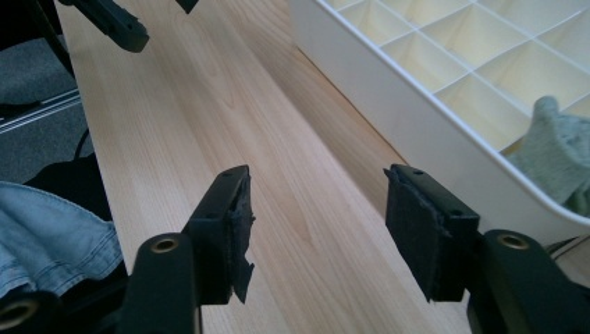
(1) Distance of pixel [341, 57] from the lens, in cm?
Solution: approx. 23.8 centimeters
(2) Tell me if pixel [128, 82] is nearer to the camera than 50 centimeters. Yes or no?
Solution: yes
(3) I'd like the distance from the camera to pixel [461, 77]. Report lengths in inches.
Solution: approx. 8.3 inches
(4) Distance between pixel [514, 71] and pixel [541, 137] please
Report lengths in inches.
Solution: approx. 4.7 inches
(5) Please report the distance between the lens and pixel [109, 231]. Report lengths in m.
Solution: approx. 0.303 meters
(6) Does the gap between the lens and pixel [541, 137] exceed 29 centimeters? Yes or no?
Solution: no
